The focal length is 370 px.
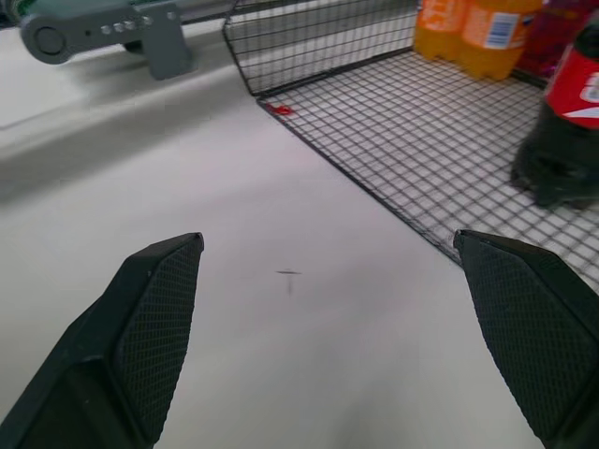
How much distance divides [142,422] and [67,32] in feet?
1.177

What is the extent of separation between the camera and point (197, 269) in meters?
0.097

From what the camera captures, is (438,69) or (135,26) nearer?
(135,26)

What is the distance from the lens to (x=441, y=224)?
24.6 cm

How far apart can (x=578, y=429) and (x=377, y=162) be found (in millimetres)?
247

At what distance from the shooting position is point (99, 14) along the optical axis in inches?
12.58

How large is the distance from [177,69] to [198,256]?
35.5 cm

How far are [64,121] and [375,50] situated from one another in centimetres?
34.6

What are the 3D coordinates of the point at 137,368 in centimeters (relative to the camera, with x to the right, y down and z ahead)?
(-2.7, 2.5, 6.2)

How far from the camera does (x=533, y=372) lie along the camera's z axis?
70 millimetres

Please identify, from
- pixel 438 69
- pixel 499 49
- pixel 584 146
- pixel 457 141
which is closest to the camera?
pixel 584 146

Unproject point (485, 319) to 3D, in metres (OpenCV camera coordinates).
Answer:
(0.046, 0.023, 0.087)

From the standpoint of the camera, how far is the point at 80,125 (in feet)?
1.076

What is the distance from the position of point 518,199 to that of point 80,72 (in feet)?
1.471

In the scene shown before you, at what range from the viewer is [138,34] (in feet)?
1.140

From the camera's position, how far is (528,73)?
15.41 inches

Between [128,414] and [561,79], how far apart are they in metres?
0.271

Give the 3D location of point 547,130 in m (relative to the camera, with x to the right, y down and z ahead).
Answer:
(0.160, -0.059, 0.232)

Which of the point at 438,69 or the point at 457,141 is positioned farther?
the point at 438,69

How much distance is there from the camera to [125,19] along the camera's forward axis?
334 mm

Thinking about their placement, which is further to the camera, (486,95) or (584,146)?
(486,95)

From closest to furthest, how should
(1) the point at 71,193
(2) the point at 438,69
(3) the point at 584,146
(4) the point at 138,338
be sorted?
(4) the point at 138,338, (3) the point at 584,146, (1) the point at 71,193, (2) the point at 438,69

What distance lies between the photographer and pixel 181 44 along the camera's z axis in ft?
1.248
